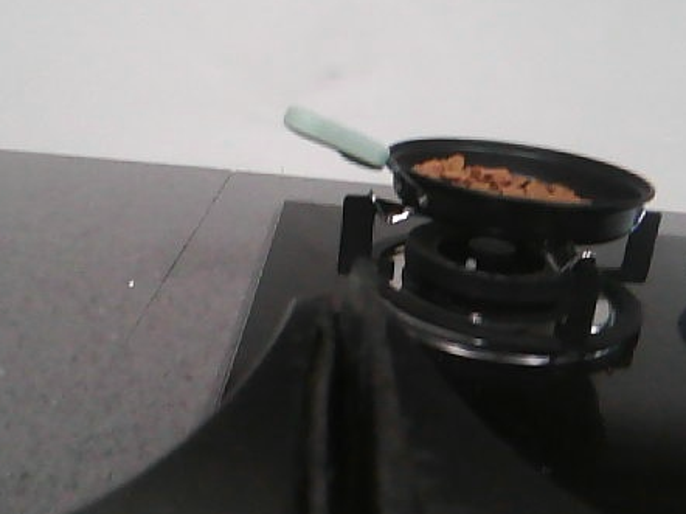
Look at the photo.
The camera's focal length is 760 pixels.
Which of the spot at (573,24) and the spot at (599,455) is at the greater distance from the camera?
spot at (573,24)
I want to know how far the spot at (117,404) is from the camera. Use centimeters. Round it.
36
Estimate the camera's range to the spot at (641,255). Use centimeters. Round it.
52
Which one's further back, the spot at (269,440) or the spot at (326,106)?
spot at (326,106)
